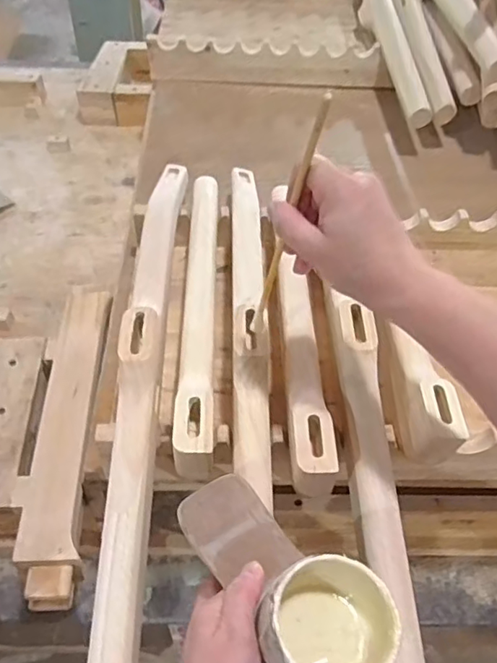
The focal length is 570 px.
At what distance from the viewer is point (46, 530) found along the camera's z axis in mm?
522

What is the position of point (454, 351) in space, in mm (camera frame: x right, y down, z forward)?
(128, 14, 357)

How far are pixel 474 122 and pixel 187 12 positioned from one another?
0.65 m

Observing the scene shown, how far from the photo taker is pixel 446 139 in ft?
3.30

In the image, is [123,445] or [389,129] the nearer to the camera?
[123,445]

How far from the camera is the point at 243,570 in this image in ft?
1.22

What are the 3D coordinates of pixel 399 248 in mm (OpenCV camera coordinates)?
(99, -52, 385)

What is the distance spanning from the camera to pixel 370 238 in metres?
0.38

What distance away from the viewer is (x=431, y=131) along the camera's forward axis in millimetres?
1007

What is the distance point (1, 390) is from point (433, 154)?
760 mm

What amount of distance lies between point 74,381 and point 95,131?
2.611 feet

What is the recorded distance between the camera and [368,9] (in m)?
1.18

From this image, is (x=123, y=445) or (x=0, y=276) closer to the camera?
(x=123, y=445)

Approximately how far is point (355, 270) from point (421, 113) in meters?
0.62

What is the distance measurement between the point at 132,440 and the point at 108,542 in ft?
0.28

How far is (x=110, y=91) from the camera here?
1.25m

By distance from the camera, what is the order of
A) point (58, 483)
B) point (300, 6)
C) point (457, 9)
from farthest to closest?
1. point (300, 6)
2. point (457, 9)
3. point (58, 483)

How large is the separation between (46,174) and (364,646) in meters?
1.08

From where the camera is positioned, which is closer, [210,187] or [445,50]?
[210,187]

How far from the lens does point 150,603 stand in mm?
627

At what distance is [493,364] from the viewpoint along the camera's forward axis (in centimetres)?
34.0

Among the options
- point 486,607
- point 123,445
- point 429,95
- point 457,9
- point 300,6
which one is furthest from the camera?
point 300,6

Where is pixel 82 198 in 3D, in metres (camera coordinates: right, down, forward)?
(-0.320, -0.249, 1.124)
